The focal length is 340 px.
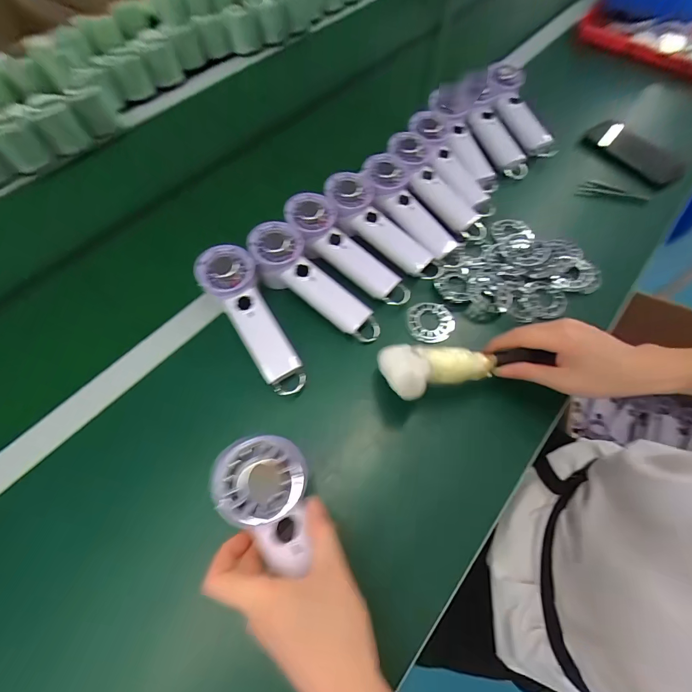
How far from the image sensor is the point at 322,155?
3.580 ft

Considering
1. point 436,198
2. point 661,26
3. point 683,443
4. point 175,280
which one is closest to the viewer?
point 683,443

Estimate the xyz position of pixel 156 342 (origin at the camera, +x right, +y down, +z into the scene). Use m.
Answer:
(-0.233, -0.005, 0.424)

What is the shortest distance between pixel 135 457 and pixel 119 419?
5.0 centimetres

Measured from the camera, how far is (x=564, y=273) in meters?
0.479

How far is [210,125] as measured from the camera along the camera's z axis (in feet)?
1.859

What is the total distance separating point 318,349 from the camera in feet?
1.462

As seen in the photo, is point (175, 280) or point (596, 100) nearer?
point (175, 280)

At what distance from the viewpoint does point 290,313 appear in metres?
0.457

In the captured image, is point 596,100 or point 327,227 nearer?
point 327,227

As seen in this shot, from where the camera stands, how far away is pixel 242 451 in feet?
0.858

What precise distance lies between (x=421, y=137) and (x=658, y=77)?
69.8 centimetres

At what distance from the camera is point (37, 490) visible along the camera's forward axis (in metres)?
0.371

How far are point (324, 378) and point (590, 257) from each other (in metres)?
0.601

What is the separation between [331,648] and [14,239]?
730 millimetres

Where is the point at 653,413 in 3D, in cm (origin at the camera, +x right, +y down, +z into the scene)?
(37.9, 8.3, 42.6)

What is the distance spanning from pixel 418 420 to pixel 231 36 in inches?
33.23

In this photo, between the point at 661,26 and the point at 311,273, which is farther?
the point at 661,26

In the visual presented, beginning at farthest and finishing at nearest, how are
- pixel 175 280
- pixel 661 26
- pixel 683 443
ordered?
pixel 661 26
pixel 175 280
pixel 683 443

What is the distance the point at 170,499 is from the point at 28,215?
1.693 ft

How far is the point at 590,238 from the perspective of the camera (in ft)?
2.110

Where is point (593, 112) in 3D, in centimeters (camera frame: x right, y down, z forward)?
(57.7, -54.4, 80.5)

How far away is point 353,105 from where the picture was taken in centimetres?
78.9
